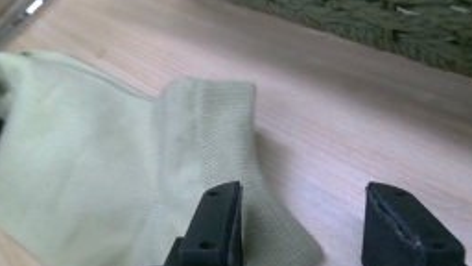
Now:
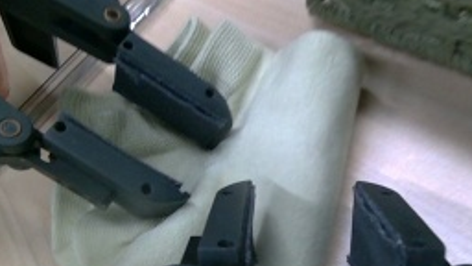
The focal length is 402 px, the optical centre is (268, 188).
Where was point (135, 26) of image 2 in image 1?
[42, 2]
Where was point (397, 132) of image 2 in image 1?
[233, 62]
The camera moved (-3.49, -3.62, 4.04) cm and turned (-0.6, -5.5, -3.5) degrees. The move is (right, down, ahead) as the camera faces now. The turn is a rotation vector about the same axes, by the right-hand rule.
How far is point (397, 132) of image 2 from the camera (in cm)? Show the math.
Match in image 1: (233, 62)
Lens distortion: small
Corrected for the turn = (233, 62) rotated by (0.6, 5.5, 3.5) degrees = (279, 57)
Shift in x = 279 − 397 = -118 px
Pixels from centre = 279 − 268 = 11 px
Depth = (focal length × move right − pixels from centre × move ahead) / shift = (402 × (-3.49) − 11 × 4.04) / (-118) = (-1402.98 − 44.44) / (-118) = -1447.42 / (-118) = 12.3 cm
